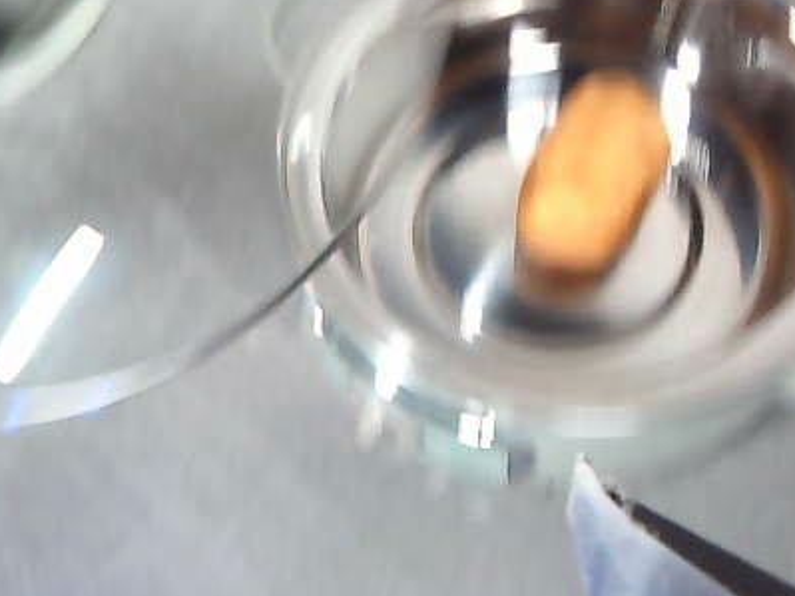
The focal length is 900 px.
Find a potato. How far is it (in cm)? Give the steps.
Location: (596, 180)
Edge pixels: (532, 156), (645, 216)
Size in the image = sqrt((645 - 532)^2 + (216 - 156)^2) = 128 px
True size ≈ 5.5 cm
Depth = focal length * true size / size in the image = 900 * 5.5 / 128 = 38.7 cm
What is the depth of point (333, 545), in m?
0.45
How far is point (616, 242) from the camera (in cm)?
39.0
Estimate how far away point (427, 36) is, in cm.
41.6
